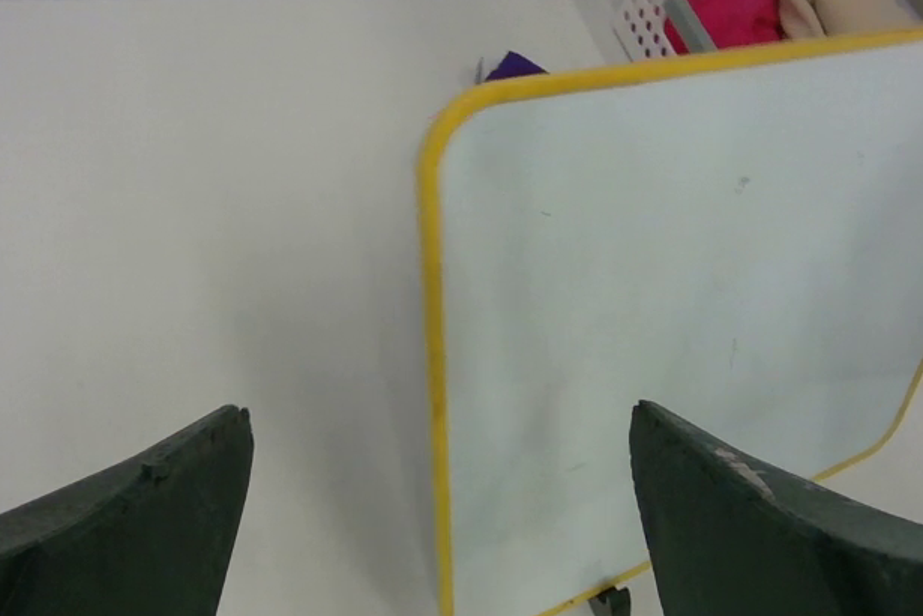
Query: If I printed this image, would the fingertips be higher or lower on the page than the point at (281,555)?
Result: Higher
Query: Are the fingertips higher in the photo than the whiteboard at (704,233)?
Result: No
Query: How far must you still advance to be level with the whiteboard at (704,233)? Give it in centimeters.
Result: 11.2 centimeters
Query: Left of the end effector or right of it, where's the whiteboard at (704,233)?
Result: Right
